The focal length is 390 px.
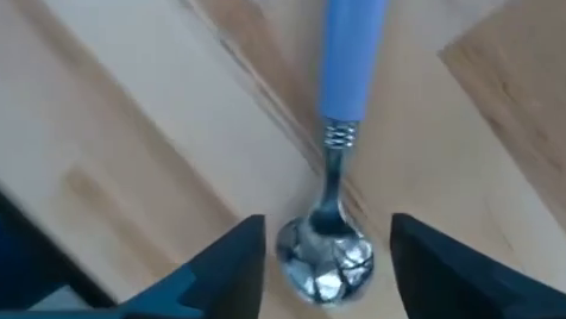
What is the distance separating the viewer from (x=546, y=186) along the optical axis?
11.0cm

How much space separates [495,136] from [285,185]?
6.9cm

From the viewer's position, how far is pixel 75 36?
14.2cm

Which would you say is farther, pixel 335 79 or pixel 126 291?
pixel 126 291

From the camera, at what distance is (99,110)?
0.152 metres

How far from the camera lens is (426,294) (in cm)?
8.2

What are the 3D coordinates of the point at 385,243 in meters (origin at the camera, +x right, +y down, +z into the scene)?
(0.037, 0.030, 0.135)

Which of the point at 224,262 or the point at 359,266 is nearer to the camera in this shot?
the point at 224,262

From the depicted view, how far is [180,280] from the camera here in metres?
0.068

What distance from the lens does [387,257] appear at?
0.138 meters

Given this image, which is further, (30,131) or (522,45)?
(30,131)

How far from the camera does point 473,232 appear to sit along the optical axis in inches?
4.84

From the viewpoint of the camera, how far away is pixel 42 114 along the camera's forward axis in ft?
0.536

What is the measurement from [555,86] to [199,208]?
0.416ft

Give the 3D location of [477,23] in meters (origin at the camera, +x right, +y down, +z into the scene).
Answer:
(0.051, -0.036, 0.099)

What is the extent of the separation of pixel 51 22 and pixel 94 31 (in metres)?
0.019

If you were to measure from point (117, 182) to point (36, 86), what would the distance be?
0.163ft

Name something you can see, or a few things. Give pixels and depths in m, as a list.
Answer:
- purple-handled spoon (351,56): 0.107 m
